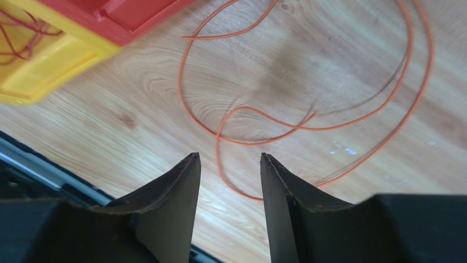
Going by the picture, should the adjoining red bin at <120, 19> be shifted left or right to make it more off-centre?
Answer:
left
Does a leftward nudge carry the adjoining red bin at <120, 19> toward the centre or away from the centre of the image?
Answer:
away from the centre
